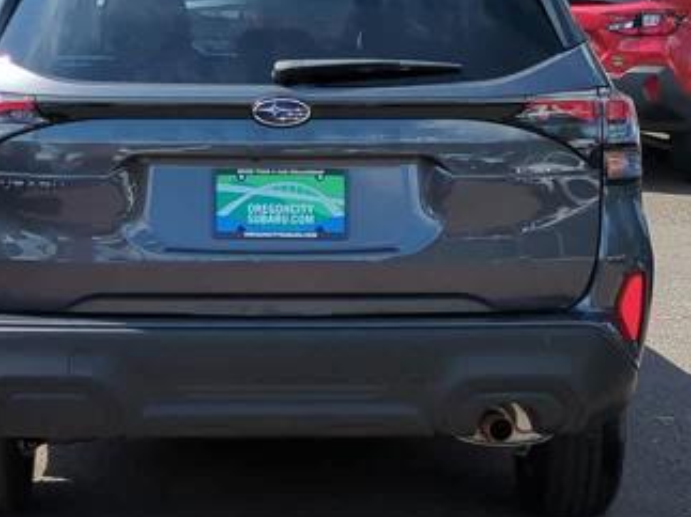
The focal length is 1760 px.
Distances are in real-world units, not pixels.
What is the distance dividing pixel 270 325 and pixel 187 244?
287 millimetres

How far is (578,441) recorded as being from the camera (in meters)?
5.10

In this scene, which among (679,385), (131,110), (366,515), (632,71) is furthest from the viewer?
(632,71)

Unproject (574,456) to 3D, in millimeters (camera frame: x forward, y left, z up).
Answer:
(5138, -662, -572)

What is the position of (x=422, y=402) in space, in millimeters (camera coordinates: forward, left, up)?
(4385, -191, -358)

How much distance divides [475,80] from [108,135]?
944mm

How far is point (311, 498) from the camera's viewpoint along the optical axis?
557 centimetres

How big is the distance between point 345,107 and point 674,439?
2449 millimetres

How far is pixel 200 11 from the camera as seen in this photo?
14.8 feet

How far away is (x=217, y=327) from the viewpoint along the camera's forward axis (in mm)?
4312

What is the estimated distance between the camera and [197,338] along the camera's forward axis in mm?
4300

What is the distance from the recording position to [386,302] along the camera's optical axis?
4.38 metres

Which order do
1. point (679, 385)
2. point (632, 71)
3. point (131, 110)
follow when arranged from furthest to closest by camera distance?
point (632, 71) > point (679, 385) > point (131, 110)

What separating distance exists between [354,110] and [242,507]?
1.63 m

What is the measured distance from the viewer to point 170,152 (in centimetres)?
431

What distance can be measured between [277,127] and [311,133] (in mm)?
86

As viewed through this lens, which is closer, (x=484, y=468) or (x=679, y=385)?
(x=484, y=468)

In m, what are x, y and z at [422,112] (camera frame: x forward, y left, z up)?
(4.39, -0.19, 0.37)

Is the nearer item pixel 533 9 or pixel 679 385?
pixel 533 9

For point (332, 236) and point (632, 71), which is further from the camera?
point (632, 71)

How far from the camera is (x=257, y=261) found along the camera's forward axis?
432 cm

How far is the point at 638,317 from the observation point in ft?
15.1

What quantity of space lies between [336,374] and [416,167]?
552mm
